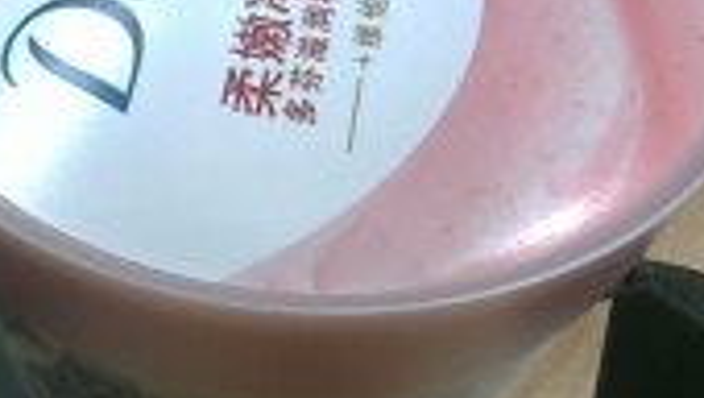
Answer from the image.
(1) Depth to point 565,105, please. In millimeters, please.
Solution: It's roughly 76 mm from the lens.
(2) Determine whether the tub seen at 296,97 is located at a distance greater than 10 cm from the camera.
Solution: no
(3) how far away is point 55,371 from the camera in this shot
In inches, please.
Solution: The camera is 3.5 in from point 55,371.
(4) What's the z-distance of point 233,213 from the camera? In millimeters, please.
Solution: About 67 mm.
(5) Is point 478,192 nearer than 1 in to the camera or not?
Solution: no
